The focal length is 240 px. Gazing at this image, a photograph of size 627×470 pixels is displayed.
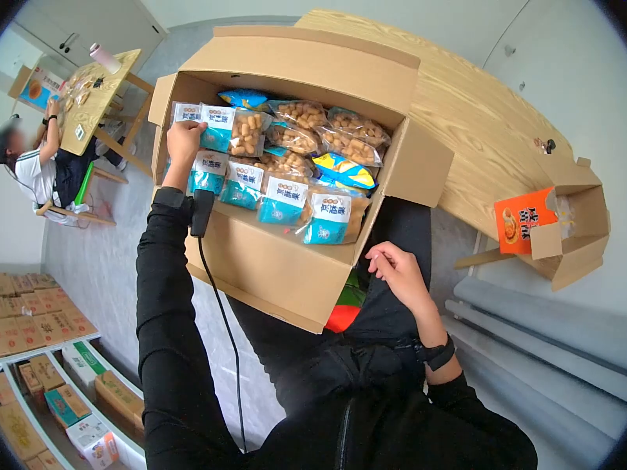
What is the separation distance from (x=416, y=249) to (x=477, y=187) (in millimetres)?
294

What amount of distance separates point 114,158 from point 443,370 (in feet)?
7.153

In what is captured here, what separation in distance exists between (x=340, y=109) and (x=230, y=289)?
39.6 centimetres

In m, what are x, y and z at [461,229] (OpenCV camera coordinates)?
(0.809, -0.030, 1.133)

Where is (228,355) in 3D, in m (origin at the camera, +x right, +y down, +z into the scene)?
(-0.496, 0.701, 1.215)

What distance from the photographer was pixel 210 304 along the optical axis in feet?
3.930

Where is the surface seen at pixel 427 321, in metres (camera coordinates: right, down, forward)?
(0.163, 0.123, 0.301)

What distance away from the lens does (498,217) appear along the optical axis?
0.481 m

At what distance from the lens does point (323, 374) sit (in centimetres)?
33.9

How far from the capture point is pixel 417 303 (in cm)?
30.8

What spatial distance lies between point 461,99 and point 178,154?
28.19 inches

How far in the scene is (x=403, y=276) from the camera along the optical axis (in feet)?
1.026

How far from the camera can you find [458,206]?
51.9cm

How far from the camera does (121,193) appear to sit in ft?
4.472

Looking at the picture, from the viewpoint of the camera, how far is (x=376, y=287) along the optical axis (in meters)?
0.461

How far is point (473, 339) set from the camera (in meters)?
0.684
